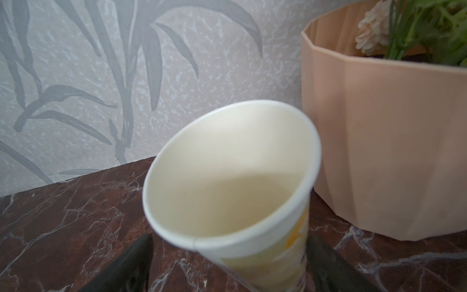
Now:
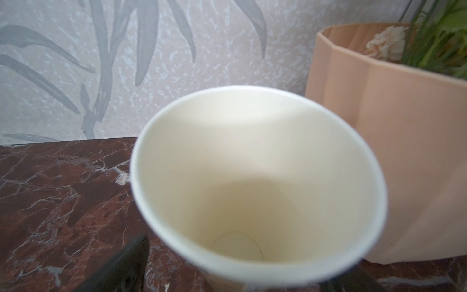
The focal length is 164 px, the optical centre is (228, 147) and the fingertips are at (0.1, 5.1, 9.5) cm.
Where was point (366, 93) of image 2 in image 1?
[346, 86]
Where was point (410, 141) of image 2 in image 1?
[394, 122]
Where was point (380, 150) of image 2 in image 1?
[371, 133]
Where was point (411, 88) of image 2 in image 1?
[381, 78]
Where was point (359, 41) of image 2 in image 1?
[351, 21]
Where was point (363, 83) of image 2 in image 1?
[342, 78]
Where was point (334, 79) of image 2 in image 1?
[318, 76]
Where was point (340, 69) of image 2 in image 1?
[321, 67]
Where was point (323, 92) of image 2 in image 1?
[313, 88]
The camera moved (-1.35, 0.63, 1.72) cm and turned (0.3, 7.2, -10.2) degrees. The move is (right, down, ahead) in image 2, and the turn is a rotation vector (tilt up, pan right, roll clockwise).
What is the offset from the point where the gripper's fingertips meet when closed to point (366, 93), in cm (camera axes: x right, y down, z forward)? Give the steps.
In image 1: (346, 86)
Lens distortion: small
Corrected for the turn = (346, 86) rotated by (-0.3, -7.2, 10.2) degrees = (325, 110)
Shift in x = 325 - 366 = -41 px
Pixels from centre = 325 - 228 = 97 px
Depth = (focal length * move right - pixels from centre * move ahead) / shift = (164 * (-1.35) - 97 * 1.72) / (-41) = (-221.4 - 166.84) / (-41) = -388.24 / (-41) = 9.5 cm
Right of the camera ≈ 8.0 cm
Down from the camera ≈ -2.9 cm
Offset = (right, down, depth) - fingertips = (8.0, -2.9, 9.5) - (0.1, 5.1, 9.5) = (7.9, -8.0, 0.0) cm
Is that point where the fingertips would close? no
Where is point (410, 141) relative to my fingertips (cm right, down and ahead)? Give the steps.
In image 1: (394, 122)
Lens distortion: small
Corrected for the turn = (394, 122) rotated by (-0.3, -7.2, 10.2) degrees = (358, 150)
Shift in x = 358 - 410 = -52 px
Pixels from centre = 358 - 228 = 130 px
Depth = (focal length * move right - pixels from centre * move ahead) / shift = (164 * (-1.35) - 130 * 1.72) / (-52) = (-221.4 - 223.6) / (-52) = -445 / (-52) = 8.6 cm
Right of the camera = (x - centre x) * depth / focal length = (410 - 228) * 8.6 / 164 = 9.5 cm
Down from the camera = (y - centre y) * depth / focal length = (141 - 147) * 8.6 / 164 = -0.3 cm
Offset = (right, down, depth) - fingertips = (9.5, -0.3, 8.6) - (0.1, 5.1, 9.5) = (9.4, -5.4, -0.9) cm
Is that point where the fingertips would close? no
